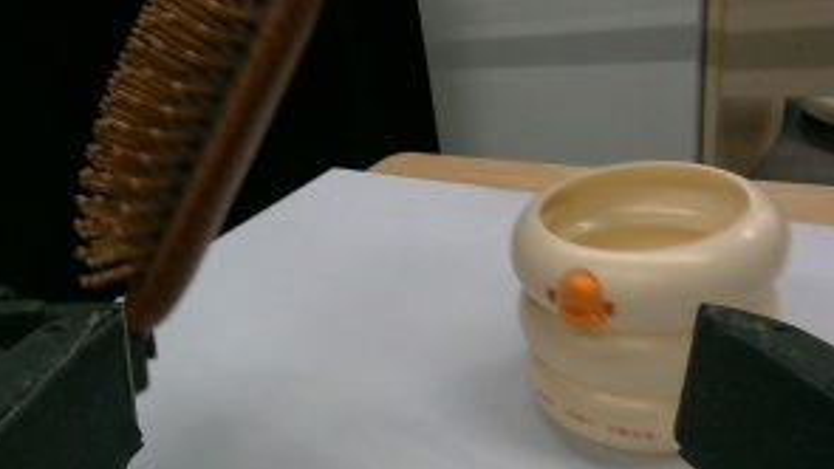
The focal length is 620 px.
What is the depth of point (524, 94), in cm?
155.6
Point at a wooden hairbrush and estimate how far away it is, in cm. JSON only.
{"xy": [219, 32], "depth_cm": 16.7}
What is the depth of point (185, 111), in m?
0.17
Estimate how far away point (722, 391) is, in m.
0.09
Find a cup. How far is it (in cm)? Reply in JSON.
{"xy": [682, 255], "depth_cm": 21.2}
